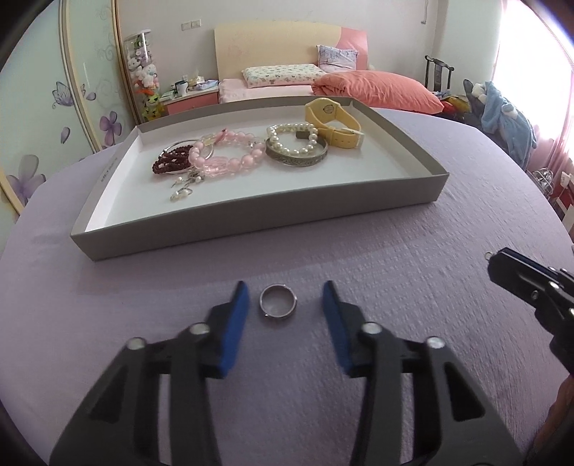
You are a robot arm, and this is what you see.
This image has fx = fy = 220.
Let me know the depth of the spot at pixel x=245, y=152. (Unit: inches)
Answer:
Around 8.7in
Where in the image do you see a grey tray, and how far from the camera (in inches)? If it isn't there, say "can't see it".
Answer:
x=251, y=222, 5.7in
Is an orange pillow visible? Write 1 for yes and 0 for no.
Answer:
1
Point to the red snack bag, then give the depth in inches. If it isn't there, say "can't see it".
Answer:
can't see it
